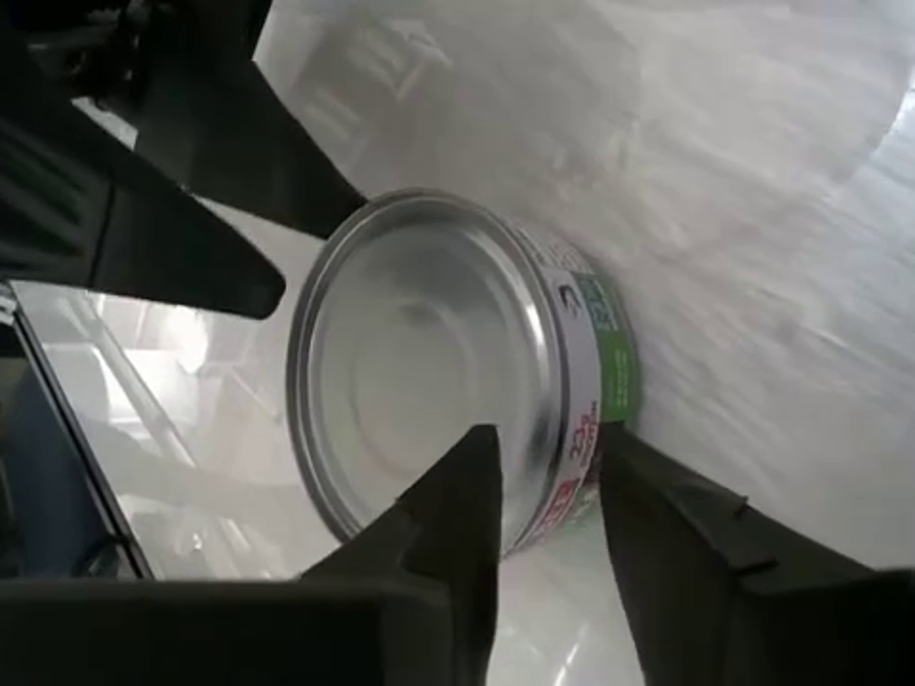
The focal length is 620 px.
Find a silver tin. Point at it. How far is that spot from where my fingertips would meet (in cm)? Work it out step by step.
Where the fingertips would meet: pixel (551, 450), depth ≈ 10.9 cm
Silver tin: pixel (460, 332), depth ≈ 12.4 cm
Ahead = object depth - fingertip depth = 12.4 - 10.9 = 1.5 cm
Right of the fingertips ≈ -1.7 cm
Down from the fingertips ≈ -2.1 cm
Straight-line distance = √(ahead² + right² + down²) = √(1.5² + (-1.7)² + (-2.1)²) = 3.1 cm
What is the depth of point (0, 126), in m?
0.108
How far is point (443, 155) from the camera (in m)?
0.173
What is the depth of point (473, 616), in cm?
7.3
